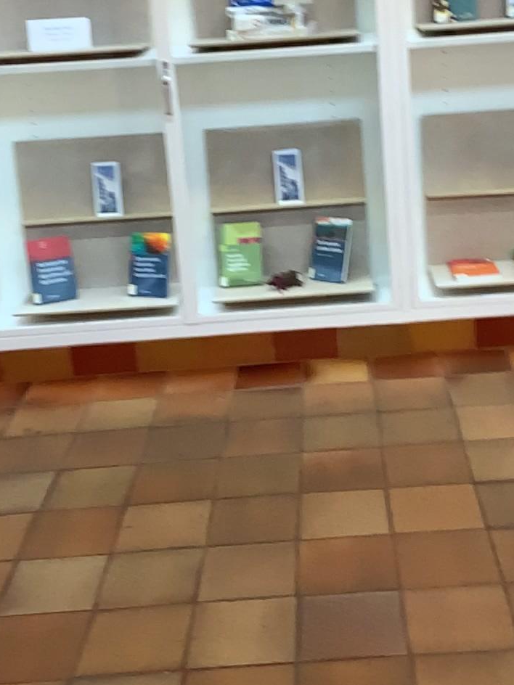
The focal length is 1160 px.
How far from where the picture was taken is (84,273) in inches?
180

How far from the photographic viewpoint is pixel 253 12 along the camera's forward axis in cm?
400

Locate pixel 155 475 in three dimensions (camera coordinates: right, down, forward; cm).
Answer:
(-30, 39, 355)

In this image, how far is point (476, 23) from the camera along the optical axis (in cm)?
415

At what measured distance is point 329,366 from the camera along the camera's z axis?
4.21 meters

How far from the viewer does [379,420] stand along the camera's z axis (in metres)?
3.78

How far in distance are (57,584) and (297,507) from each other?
68 centimetres

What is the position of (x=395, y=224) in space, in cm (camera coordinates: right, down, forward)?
(50, -42, 415)

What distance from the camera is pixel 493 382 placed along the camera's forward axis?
397cm

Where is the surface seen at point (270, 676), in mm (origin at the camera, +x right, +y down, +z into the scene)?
(31, 712, 2604)

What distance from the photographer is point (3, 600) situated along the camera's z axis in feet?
9.77

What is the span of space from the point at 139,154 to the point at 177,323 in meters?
0.67

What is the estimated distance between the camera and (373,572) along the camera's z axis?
116 inches

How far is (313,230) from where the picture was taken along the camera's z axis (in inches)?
176
